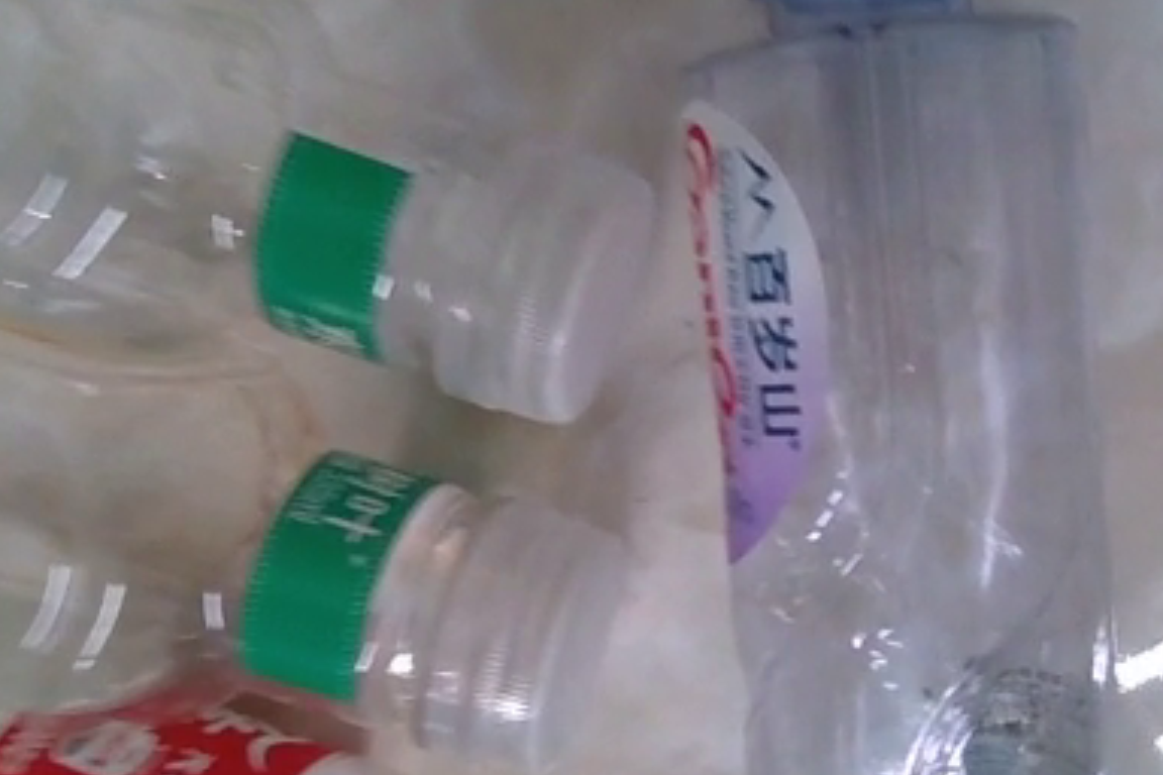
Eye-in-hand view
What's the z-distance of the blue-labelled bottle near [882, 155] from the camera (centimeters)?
Approximately 14.2 centimeters
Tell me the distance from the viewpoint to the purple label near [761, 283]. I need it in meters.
Approximately 0.149 meters
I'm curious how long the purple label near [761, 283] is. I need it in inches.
Approximately 1.9 inches
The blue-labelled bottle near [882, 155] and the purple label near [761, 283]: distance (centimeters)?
Approximately 2.1 centimeters
